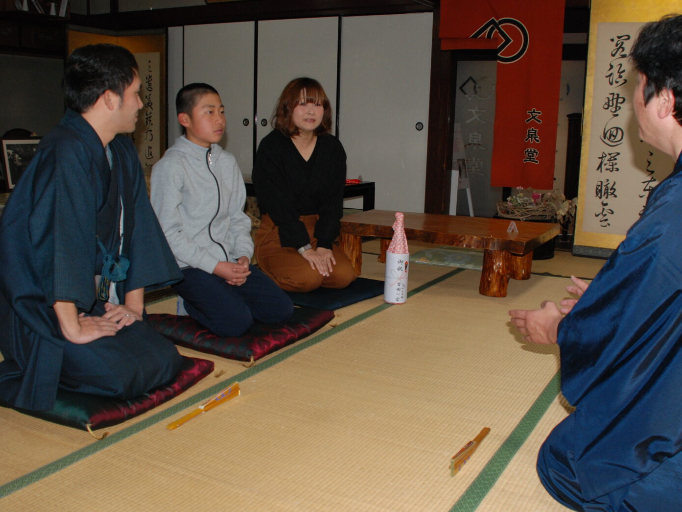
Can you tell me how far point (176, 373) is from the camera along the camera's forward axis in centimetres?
233

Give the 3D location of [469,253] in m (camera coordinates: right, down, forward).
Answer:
(0.96, -0.02, 4.94)

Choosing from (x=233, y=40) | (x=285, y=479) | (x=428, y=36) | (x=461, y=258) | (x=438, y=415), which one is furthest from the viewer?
(x=233, y=40)

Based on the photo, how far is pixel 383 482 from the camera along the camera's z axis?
1767 mm

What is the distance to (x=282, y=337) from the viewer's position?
2.80 metres

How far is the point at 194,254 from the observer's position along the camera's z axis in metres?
2.82

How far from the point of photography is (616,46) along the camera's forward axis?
496 centimetres

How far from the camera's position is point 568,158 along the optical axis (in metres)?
7.22

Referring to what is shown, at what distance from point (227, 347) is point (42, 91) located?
25.4 feet

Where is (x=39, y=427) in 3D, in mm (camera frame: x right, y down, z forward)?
(-917, 524, 2074)

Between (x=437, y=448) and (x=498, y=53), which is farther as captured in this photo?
(x=498, y=53)

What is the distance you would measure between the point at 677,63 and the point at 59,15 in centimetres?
768

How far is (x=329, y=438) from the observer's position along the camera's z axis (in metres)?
2.02

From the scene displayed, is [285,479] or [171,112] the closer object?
[285,479]

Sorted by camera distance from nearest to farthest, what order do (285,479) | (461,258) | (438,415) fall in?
(285,479), (438,415), (461,258)

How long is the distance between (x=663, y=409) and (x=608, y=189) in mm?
4111

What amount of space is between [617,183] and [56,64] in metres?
7.53

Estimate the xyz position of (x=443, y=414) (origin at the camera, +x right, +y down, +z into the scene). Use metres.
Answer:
(0.34, 0.52, 2.21)

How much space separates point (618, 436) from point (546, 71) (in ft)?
14.4

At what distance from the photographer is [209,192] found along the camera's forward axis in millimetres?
2908

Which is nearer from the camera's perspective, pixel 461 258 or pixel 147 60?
pixel 461 258

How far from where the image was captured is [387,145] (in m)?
6.36

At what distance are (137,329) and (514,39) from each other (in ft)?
13.8
